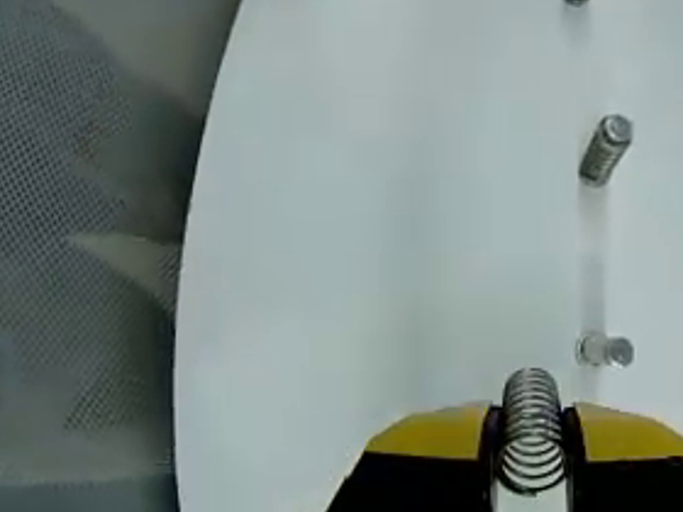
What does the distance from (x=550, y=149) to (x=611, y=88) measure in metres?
0.05

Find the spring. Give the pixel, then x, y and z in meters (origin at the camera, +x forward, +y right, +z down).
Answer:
(528, 432), at (0.110, 0.040, 0.042)

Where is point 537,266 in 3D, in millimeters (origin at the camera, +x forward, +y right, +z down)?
(230, 92, 6)

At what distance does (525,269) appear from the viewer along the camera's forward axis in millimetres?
232

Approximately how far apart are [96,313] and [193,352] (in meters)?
0.07

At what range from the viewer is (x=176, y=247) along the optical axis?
31.8cm

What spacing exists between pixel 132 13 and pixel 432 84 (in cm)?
20.0

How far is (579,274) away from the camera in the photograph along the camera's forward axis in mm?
224

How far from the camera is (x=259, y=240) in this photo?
274mm

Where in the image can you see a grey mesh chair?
(15, 223)

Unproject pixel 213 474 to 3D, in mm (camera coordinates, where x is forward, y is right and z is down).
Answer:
(264, -79, 119)

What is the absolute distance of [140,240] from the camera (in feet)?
1.00

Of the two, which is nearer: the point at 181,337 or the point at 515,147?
the point at 515,147

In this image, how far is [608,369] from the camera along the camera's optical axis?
0.21 m

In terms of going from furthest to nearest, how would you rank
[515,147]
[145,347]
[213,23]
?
[213,23]
[145,347]
[515,147]

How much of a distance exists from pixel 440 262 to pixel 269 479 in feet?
0.48

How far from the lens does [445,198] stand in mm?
248

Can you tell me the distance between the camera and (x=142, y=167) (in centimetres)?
30.8

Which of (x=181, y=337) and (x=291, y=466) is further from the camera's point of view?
(x=181, y=337)
